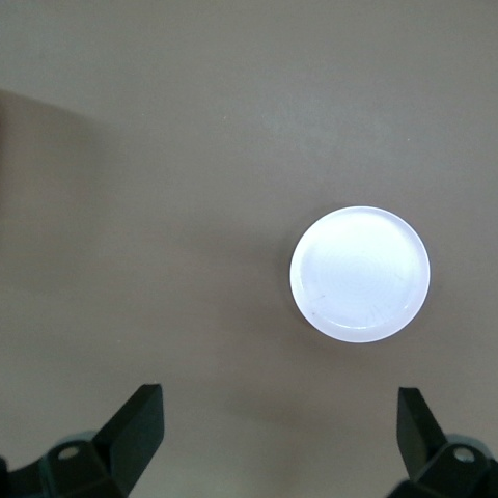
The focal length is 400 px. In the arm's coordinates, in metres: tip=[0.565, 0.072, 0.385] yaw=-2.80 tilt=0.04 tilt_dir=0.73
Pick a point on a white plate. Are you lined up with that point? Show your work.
White plate: at (360, 273)
Where the gripper would land: (309, 257)
Gap right in the image ≈ 0.069 m
Gap up in the image ≈ -0.023 m
Image right, in the arm's axes = (cos(yaw), sin(yaw)) = (cos(-2.80), sin(-2.80)) = (-0.942, -0.335)
Image up, in the arm's axes = (-sin(yaw), cos(yaw)) = (0.335, -0.942)
Move = gap right * image right + gap up * image up = 0.069 * (-0.942, -0.335) + (-0.023) * (0.335, -0.942) = (-0.073, -0.001) m
New position = tip + move = (0.565, 0.072) + (-0.073, -0.001) = (0.492, 0.071) m
Length of the move = sqrt((-0.073)^2 + (-0.001)^2) = 0.073 m
Lined up (within 0.02 m)? 0.073 >= 0.02, so no
